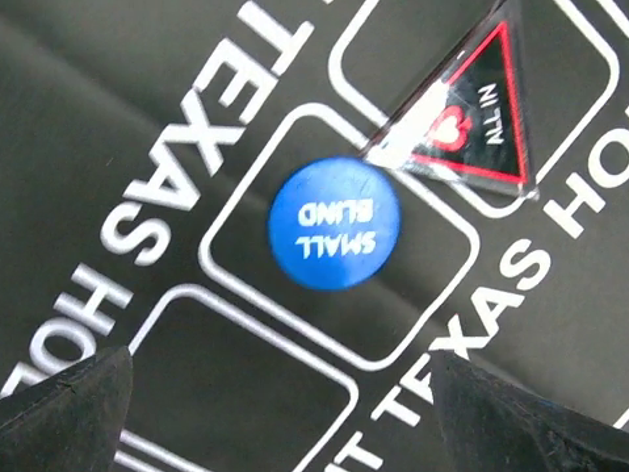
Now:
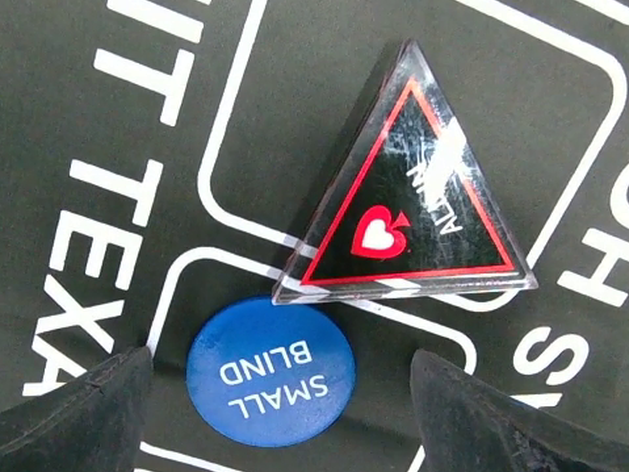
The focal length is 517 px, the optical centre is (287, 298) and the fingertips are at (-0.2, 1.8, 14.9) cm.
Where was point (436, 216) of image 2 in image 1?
[489, 127]
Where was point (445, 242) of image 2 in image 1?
[490, 149]
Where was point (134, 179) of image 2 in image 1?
[287, 33]
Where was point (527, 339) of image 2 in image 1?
[513, 247]
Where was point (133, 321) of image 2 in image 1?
[243, 150]
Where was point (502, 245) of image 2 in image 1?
[523, 162]
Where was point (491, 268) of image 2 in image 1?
[512, 177]
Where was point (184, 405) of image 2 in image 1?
[260, 234]
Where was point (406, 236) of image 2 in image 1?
[467, 135]
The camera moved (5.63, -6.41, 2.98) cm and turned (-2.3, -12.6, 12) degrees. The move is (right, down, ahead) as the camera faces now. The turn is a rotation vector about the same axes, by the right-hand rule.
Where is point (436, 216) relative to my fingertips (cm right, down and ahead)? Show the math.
Match in image 1: (489, 127)
Lens distortion: small
Without the rotation = (489, 127) rotated by (2.3, 12.6, -12) degrees = (589, 26)
Parallax in y = 26 - 216 = -190 px
Pixels from centre = 26 - 298 = -272 px
Depth = (focal length * move down - pixels from centre * move ahead) / parallax = (517 * (-6.41) - (-272) * 2.98) / (-190) = (-3313.97 - (-810.56)) / (-190) = -2503.41 / (-190) = 13.2 cm
Right of the camera = (x - centre x) * depth / focal length = (436 - 287) * 13.2 / 517 = 3.8 cm
Down from the camera = (y - centre y) * depth / focal length = (216 - 298) * 13.2 / 517 = -2.1 cm
Offset = (right, down, depth) - fingertips = (3.8, -2.1, 13.2) - (-0.2, 1.8, 14.9) = (4.0, -3.9, -1.7) cm
Between the fingers? no
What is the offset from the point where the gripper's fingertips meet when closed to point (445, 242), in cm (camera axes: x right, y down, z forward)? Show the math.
Match in image 1: (490, 149)
Lens distortion: small
Without the rotation = (490, 149) rotated by (2.3, 12.6, -12) degrees = (595, 50)
Parallax in y = 50 - 242 = -192 px
Pixels from centre = 50 - 298 = -248 px
Depth = (focal length * move down - pixels from centre * move ahead) / parallax = (517 * (-6.41) - (-248) * 2.98) / (-192) = (-3313.97 - (-739.04)) / (-192) = -2574.93 / (-192) = 13.4 cm
Right of the camera = (x - centre x) * depth / focal length = (445 - 287) * 13.4 / 517 = 4.1 cm
Down from the camera = (y - centre y) * depth / focal length = (242 - 298) * 13.4 / 517 = -1.5 cm
Offset = (right, down, depth) - fingertips = (4.1, -1.5, 13.4) - (-0.2, 1.8, 14.9) = (4.3, -3.3, -1.5) cm
Between the fingers? no
